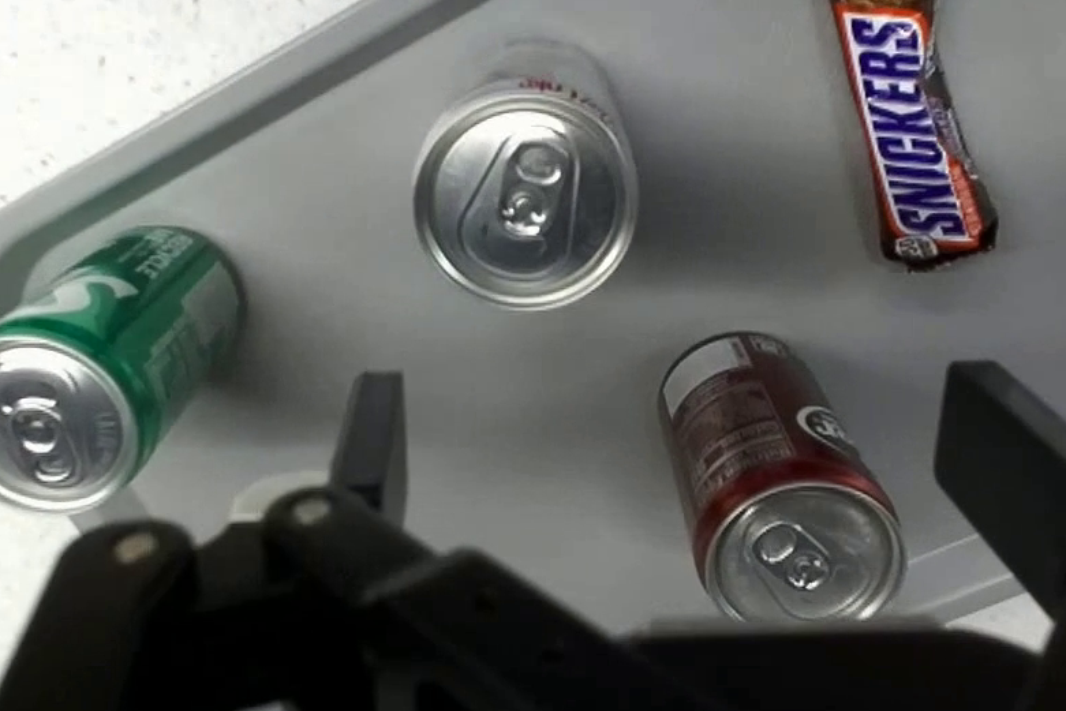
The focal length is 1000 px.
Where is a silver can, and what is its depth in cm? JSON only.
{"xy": [527, 191], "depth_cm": 23.8}
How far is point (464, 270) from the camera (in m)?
0.249
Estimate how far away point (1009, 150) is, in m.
0.334
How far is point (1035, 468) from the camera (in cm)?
13.2
